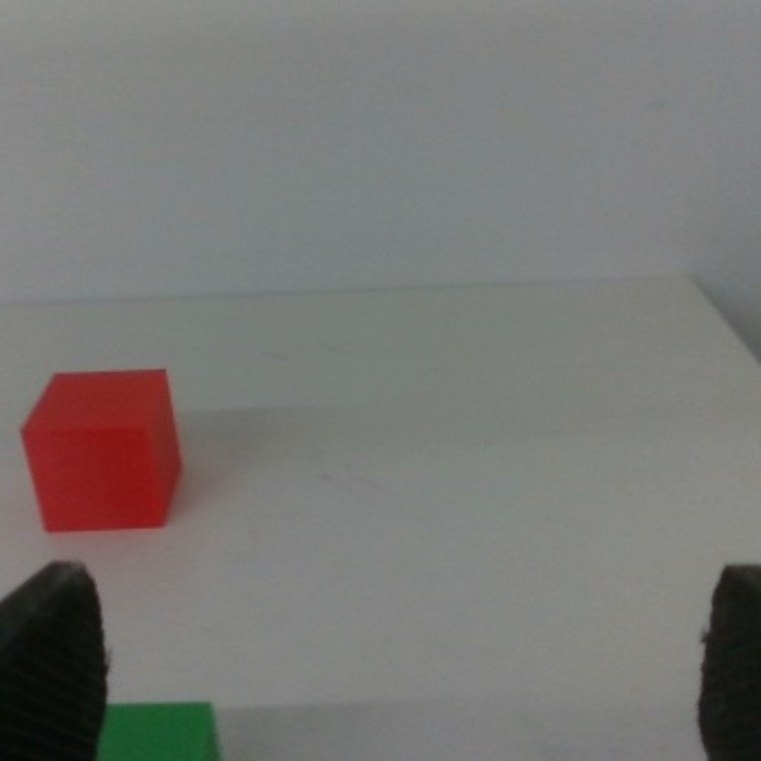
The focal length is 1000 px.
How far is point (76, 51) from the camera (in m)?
0.583
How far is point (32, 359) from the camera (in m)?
0.565
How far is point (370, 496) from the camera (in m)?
0.440
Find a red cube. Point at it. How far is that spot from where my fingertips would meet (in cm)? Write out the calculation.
Where the fingertips would meet: at (410, 627), depth: about 11.9 cm
Red cube: at (100, 445), depth: about 41.1 cm
Forward = object depth - fingertip depth = 41.1 - 11.9 = 29.2 cm
Right of the fingertips: about -11.1 cm
Down from the fingertips: about 0.3 cm
Distance = sqrt(forward^2 + right^2 + down^2) = sqrt(29.2^2 + (-11.1)^2 + 0.3^2) = 31.2 cm
